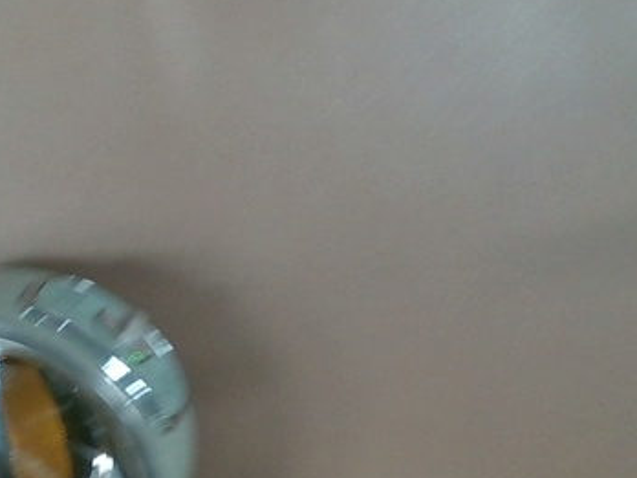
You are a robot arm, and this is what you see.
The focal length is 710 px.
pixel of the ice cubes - Not found.
